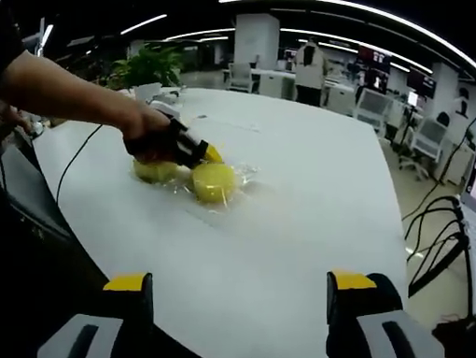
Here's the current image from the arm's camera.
How wide does the hand have to open to take the round yellow silicone block at (213,179) in centimetres? Return JSON.
Answer: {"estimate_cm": 7}
For this photo, is the potted plant at (150,70) or the round yellow silicone block at (213,179) closer to the camera? Return JSON.
Answer: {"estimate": "round yellow silicone block"}
What's the spatial distance between the potted plant at (150,70) and the round yellow silicone block at (213,179) in centimetres? Return JSON.
Answer: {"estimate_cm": 83}
